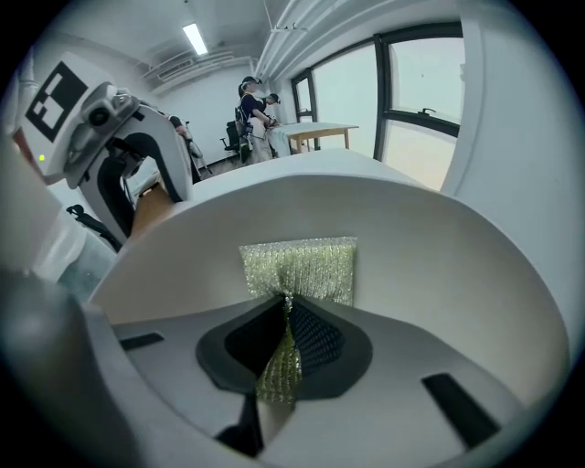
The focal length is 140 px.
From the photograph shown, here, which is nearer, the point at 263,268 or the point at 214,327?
the point at 214,327

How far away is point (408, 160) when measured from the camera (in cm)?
110.6

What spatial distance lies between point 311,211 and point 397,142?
1.816m

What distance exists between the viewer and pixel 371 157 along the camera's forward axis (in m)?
1.560

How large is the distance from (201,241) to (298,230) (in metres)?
0.081

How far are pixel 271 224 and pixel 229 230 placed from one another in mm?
33

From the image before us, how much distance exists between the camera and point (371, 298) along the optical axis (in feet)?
0.337

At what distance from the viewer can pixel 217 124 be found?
3.137 metres

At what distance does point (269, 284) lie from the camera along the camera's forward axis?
117mm

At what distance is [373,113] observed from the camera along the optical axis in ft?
3.982

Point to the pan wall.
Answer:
(439,264)

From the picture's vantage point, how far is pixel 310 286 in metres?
0.114

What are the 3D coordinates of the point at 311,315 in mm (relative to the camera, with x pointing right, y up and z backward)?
(13, -54, -77)

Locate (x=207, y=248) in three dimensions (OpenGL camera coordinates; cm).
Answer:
(-6.7, -1.5, -10.1)

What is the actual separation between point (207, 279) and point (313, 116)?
11.225ft

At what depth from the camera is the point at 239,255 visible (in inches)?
4.81

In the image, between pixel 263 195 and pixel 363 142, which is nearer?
pixel 263 195

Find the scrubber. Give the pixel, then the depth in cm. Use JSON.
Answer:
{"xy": [303, 264], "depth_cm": 11.6}

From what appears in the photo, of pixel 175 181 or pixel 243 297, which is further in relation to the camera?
pixel 243 297
